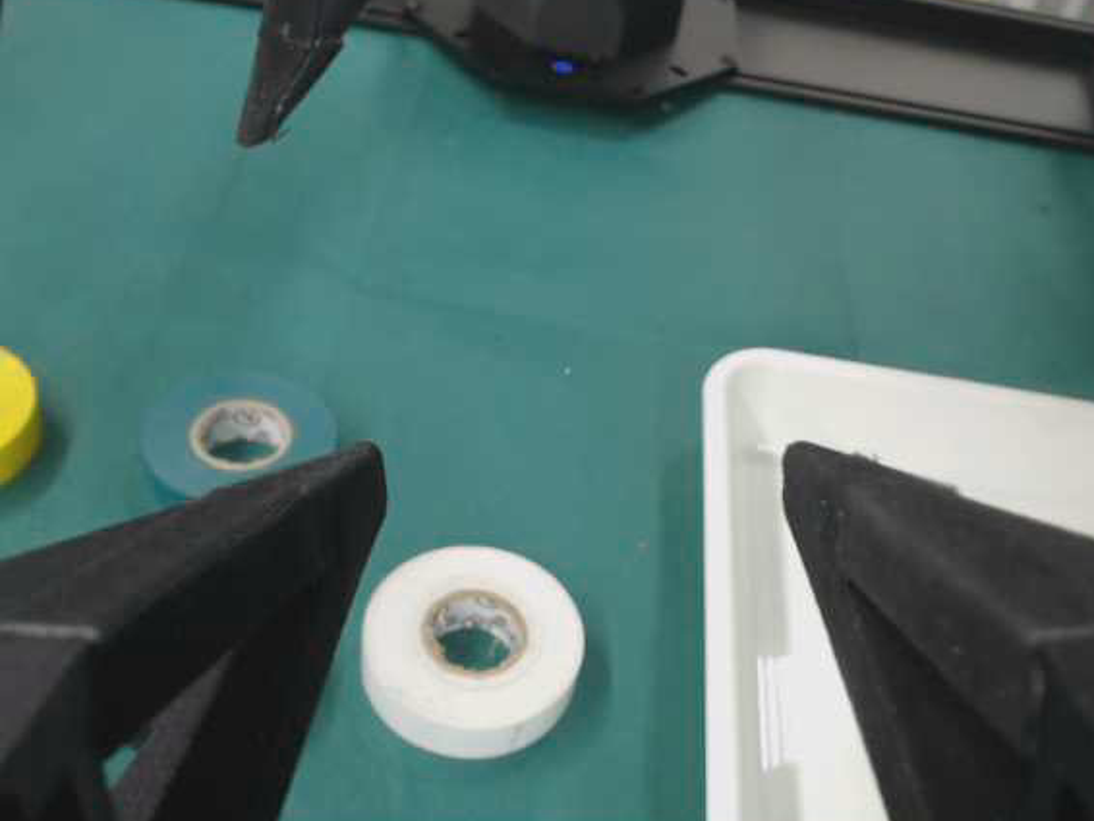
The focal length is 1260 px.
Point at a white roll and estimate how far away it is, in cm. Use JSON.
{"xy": [460, 711], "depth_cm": 40.1}
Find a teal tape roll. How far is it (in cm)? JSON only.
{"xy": [221, 431], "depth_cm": 47.9}
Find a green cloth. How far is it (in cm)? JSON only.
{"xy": [509, 283], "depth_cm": 59.1}
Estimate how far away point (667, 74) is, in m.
0.721
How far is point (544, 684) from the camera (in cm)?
41.4
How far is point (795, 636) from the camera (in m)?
0.470
